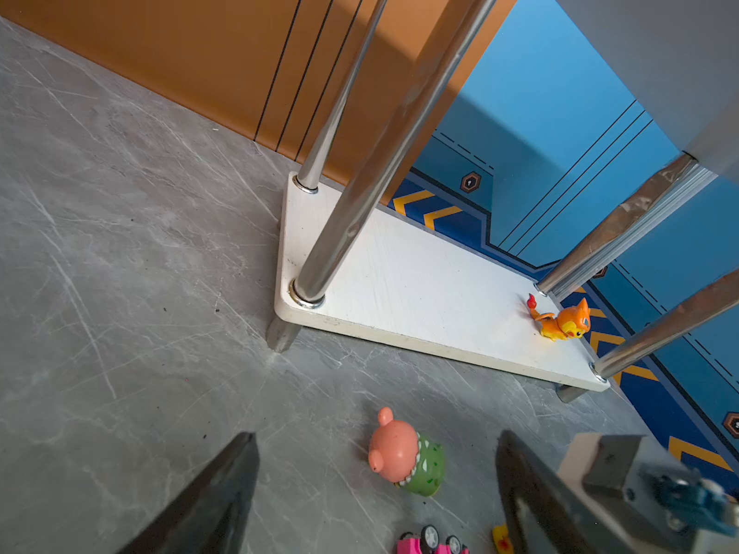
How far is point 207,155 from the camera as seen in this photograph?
1.349 feet

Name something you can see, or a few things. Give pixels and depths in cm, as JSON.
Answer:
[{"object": "pig", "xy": [405, 451], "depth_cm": 23.8}]

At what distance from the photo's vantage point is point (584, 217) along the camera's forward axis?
0.757m

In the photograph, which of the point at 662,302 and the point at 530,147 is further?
the point at 662,302

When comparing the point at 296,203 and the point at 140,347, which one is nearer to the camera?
the point at 140,347

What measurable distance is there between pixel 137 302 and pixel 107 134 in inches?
8.62

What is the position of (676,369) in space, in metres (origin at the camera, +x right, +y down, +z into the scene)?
(0.652, 0.182, 0.644)

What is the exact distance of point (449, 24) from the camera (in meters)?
0.144

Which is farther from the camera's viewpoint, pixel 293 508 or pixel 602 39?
pixel 602 39

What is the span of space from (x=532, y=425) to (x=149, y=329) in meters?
0.437

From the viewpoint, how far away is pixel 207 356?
24.5cm

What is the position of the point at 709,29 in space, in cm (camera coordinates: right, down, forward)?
(20.8, -14.1, 18.2)

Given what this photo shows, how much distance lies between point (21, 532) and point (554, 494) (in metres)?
0.228

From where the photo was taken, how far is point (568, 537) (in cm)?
6.4

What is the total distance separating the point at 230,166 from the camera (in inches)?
16.64

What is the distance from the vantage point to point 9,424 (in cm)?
17.0

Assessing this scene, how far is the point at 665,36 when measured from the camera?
0.222m

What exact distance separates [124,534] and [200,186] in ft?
1.008
